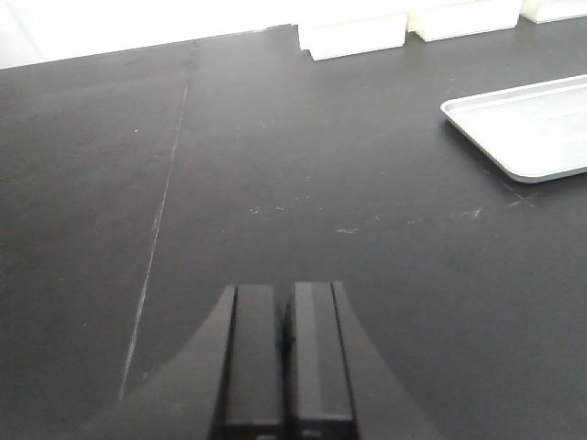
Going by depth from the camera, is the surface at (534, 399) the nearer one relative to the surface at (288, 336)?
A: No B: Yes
A: No
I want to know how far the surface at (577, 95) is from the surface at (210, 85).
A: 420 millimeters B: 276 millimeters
A: 420 millimeters
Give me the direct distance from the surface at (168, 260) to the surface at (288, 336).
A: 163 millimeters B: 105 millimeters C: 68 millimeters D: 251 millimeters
D: 251 millimeters
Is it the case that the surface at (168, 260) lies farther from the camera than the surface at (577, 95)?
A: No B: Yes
A: No
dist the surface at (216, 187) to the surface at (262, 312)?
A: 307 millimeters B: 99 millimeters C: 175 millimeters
A: 307 millimeters
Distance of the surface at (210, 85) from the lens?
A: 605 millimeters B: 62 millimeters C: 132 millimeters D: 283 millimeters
A: 605 millimeters
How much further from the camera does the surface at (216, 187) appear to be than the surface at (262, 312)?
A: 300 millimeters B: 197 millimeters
A: 300 millimeters
